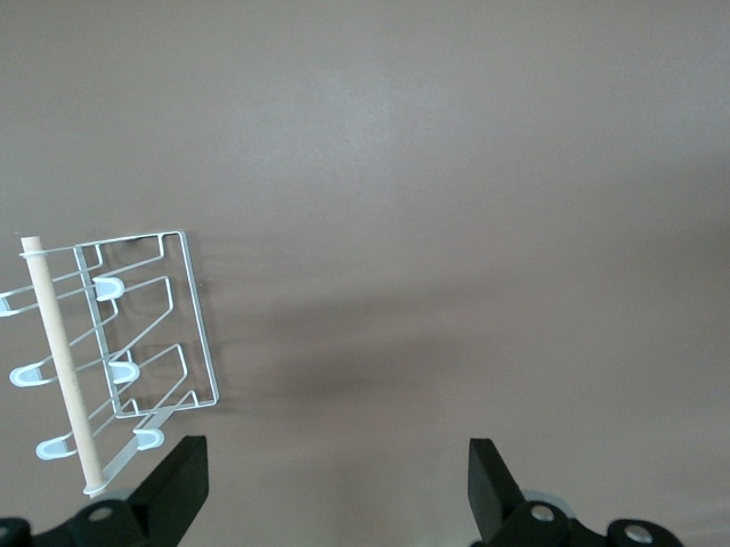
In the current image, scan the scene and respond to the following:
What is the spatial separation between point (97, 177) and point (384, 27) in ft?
1.246

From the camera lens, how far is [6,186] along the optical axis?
51.9 centimetres

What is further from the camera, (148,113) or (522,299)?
(522,299)

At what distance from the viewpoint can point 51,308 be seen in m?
0.382

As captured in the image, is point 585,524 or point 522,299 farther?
point 585,524

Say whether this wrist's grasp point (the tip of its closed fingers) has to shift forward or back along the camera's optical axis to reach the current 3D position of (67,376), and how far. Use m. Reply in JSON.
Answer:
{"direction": "forward", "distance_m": 0.230}

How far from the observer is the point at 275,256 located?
54.7cm

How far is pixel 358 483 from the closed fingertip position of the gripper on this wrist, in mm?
498

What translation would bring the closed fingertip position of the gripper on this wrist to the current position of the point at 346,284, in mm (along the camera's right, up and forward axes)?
(-18, 55, 392)

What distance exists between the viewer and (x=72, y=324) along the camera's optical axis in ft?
1.815

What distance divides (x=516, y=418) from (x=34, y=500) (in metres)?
0.663

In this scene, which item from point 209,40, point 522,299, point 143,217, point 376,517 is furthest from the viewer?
point 376,517

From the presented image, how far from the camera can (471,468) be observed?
155mm

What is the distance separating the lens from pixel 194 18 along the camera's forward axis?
493 mm

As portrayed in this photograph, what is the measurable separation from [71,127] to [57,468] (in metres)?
0.446

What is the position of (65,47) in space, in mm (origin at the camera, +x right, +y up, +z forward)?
(-341, 261, 494)

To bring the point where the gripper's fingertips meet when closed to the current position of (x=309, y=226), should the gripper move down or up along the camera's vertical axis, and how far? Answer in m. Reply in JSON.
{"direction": "up", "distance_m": 0.126}

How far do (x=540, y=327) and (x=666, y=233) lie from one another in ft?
0.653

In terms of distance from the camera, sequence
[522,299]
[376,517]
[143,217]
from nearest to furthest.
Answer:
[143,217], [522,299], [376,517]

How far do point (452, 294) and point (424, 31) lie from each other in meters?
0.313

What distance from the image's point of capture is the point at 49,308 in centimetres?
38.2

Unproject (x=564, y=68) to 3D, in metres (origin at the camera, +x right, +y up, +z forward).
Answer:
(0.230, 0.247, 0.517)

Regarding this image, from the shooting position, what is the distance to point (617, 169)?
54.1 cm

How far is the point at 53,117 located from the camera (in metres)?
0.507

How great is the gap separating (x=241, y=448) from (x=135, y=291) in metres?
0.249

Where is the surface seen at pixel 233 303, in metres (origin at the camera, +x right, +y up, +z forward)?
(-0.170, -0.032, 0.556)
